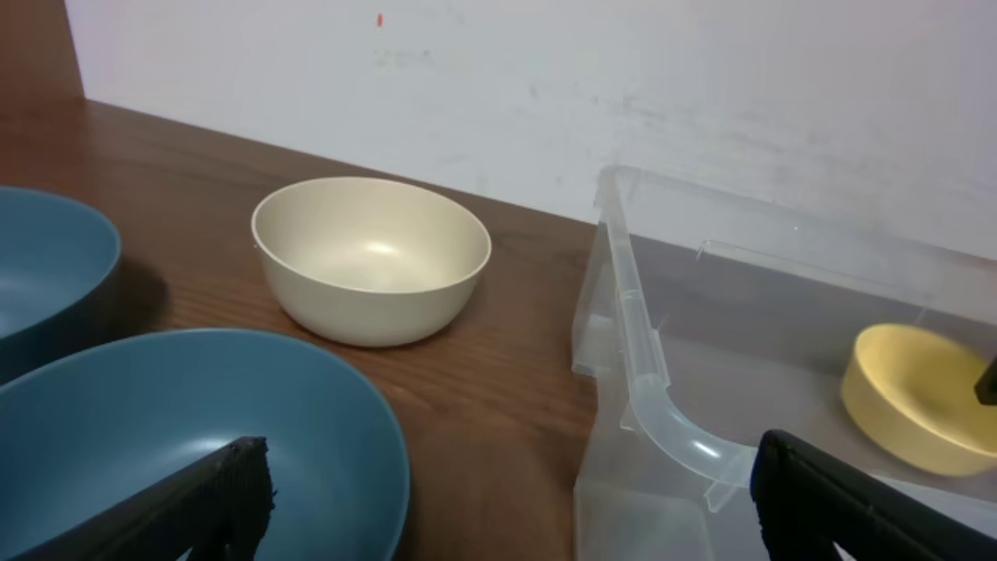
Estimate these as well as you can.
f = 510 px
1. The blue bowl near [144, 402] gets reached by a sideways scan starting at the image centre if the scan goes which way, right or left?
Left.
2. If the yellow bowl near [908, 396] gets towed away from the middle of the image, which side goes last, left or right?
Left.
